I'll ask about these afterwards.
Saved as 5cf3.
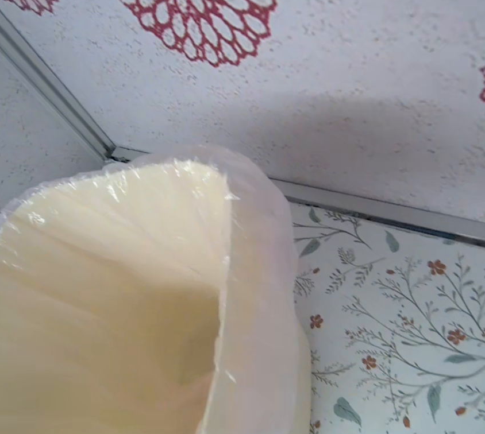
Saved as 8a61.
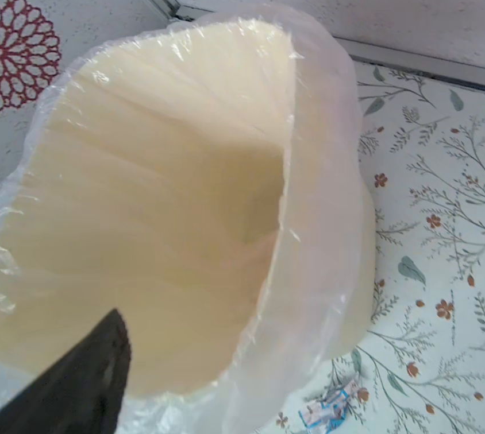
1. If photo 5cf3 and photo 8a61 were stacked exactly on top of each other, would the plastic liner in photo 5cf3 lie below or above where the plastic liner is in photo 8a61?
Below.
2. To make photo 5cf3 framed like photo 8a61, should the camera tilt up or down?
Down.
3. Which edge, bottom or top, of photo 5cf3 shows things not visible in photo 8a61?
Top.
